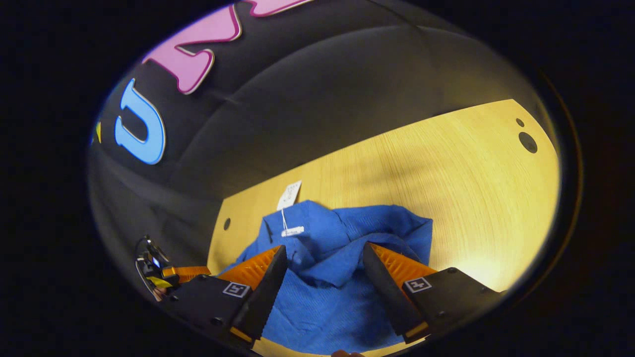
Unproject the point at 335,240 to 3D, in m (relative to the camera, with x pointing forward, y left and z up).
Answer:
(0.221, -0.022, -0.099)

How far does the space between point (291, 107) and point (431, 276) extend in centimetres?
30.8

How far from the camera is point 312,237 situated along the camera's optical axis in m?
0.252

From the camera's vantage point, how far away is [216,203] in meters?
0.650

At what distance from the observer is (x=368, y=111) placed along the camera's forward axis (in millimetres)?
253

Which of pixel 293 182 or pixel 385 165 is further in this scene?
pixel 293 182

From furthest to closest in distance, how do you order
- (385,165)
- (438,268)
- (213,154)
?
(213,154) → (385,165) → (438,268)

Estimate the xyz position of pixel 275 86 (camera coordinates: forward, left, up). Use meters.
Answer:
(0.205, 0.073, 0.177)

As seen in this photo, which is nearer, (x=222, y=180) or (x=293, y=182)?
(x=293, y=182)

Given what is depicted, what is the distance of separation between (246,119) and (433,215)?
0.366m

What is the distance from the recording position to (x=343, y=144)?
1.110 feet

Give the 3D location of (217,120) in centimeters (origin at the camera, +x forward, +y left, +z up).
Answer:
(25.7, 21.6, 14.8)

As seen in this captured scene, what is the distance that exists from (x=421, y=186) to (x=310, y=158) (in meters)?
0.263

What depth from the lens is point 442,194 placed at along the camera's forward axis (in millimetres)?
174

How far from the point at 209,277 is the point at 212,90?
0.314m

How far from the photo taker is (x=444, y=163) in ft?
0.632

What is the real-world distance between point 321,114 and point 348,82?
86 mm

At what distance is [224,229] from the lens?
49.8 centimetres

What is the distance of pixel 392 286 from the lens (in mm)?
68

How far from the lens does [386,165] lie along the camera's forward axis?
26.1cm

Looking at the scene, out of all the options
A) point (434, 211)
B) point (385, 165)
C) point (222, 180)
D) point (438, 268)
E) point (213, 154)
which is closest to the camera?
point (438, 268)

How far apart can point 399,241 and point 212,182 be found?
588 mm

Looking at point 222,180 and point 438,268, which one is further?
point 222,180
